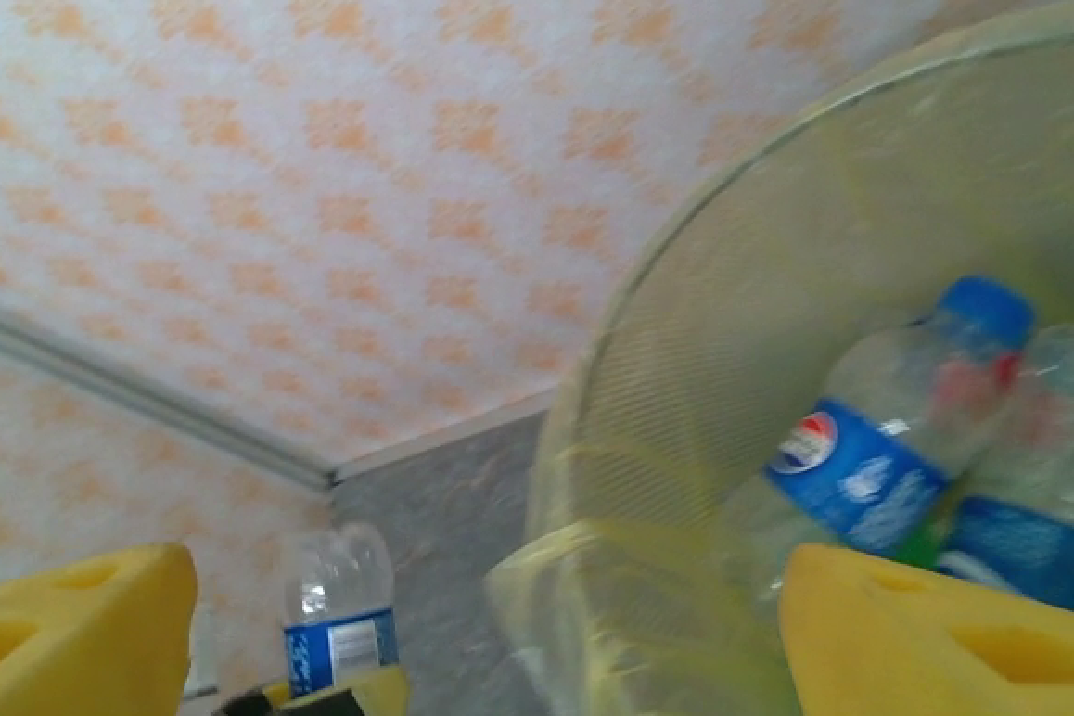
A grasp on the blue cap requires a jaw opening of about 1.8 cm.
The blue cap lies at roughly 27.6 cm from the camera.
